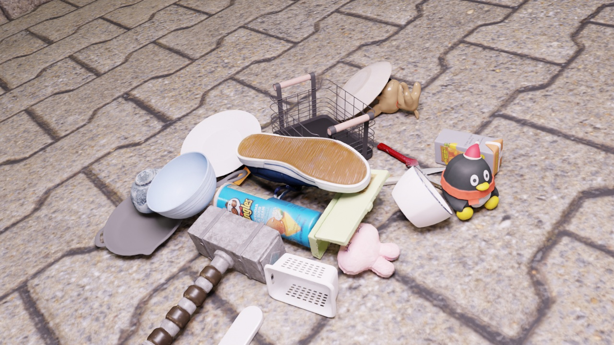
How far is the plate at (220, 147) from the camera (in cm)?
106.0
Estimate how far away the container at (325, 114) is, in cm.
99.7
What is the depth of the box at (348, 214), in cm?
83.1
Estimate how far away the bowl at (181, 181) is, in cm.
90.2
